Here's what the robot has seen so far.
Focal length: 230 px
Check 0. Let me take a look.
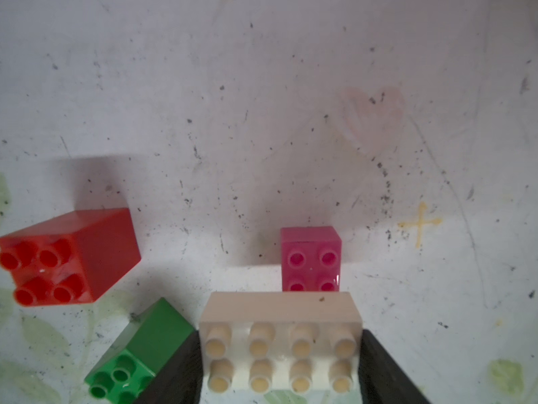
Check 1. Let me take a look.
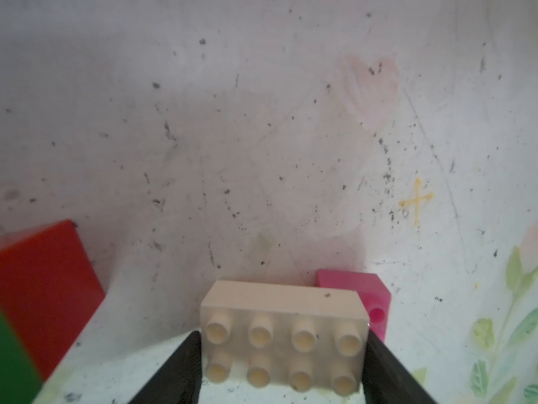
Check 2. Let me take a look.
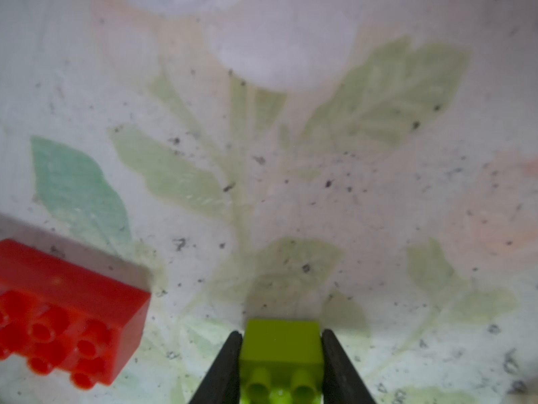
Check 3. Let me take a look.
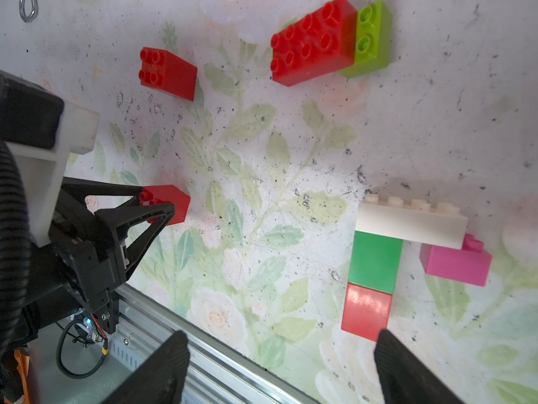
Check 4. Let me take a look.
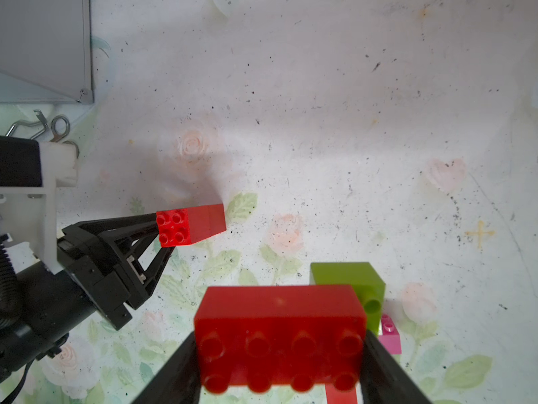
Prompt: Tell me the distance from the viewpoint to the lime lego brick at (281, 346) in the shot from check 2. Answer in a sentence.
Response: From the lens, the lime lego brick at (281, 346) in the shot from check 2 is about 83 mm away.

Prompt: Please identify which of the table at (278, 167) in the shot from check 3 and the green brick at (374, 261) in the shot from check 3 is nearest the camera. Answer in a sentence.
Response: Of the two, the table at (278, 167) in the shot from check 3 and the green brick at (374, 261) in the shot from check 3, the one nearest the camera is the green brick.

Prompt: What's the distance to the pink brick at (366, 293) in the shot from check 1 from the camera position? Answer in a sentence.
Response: The pink brick at (366, 293) in the shot from check 1 is at a depth of 105 mm.

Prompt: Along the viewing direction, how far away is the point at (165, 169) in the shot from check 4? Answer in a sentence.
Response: The depth of the point at (165, 169) in the shot from check 4 is 299 mm.

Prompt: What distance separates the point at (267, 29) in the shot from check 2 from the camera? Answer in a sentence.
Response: Seen from the camera, the point at (267, 29) in the shot from check 2 lies at a depth of 71 mm.

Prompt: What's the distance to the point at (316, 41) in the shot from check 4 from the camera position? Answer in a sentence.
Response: From the lens, the point at (316, 41) in the shot from check 4 is about 246 mm away.

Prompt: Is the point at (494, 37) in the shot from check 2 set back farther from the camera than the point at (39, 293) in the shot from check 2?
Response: no

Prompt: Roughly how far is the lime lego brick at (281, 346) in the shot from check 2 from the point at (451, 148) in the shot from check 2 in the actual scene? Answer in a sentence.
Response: The segment joining the lime lego brick at (281, 346) in the shot from check 2 and the point at (451, 148) in the shot from check 2 has a length of 89 mm.

